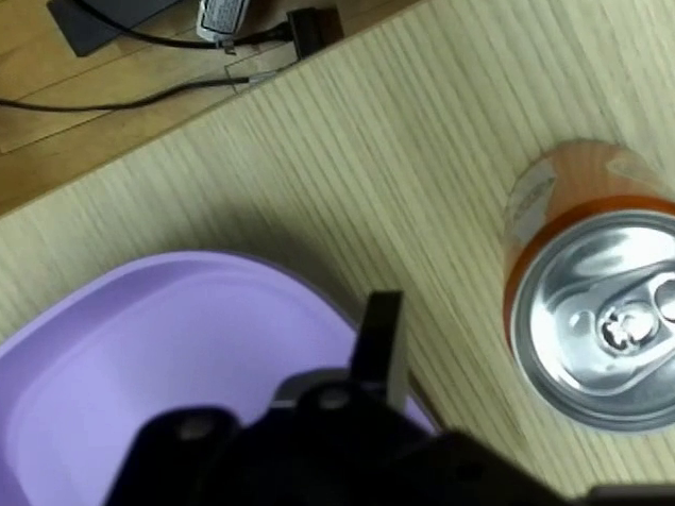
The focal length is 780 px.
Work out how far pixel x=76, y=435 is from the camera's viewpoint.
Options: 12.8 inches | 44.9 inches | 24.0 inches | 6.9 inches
12.8 inches
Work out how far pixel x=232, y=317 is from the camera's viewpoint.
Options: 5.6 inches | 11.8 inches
11.8 inches
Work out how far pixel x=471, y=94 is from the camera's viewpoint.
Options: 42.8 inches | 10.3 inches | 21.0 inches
10.3 inches
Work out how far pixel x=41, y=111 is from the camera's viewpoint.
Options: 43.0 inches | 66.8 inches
43.0 inches
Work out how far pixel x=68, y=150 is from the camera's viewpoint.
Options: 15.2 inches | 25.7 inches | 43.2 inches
43.2 inches
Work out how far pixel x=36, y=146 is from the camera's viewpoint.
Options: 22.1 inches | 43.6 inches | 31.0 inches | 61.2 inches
43.6 inches
